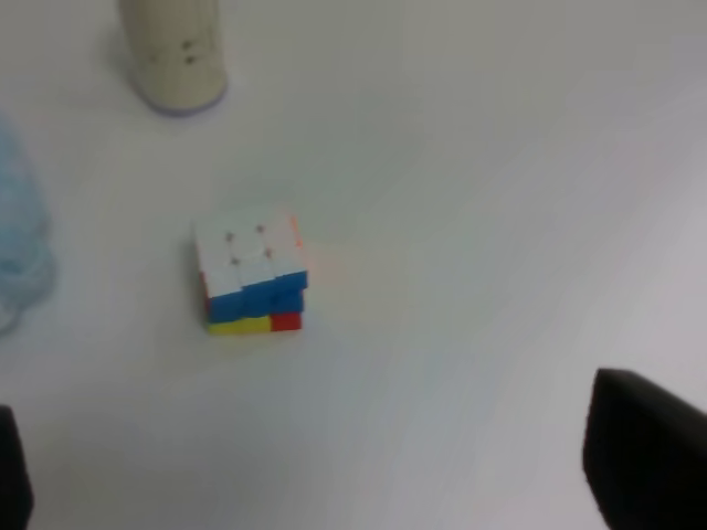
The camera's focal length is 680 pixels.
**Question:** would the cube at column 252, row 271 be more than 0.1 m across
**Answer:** No.

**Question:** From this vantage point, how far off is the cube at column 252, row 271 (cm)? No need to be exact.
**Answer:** 41

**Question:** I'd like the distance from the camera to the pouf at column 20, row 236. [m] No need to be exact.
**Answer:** 0.44

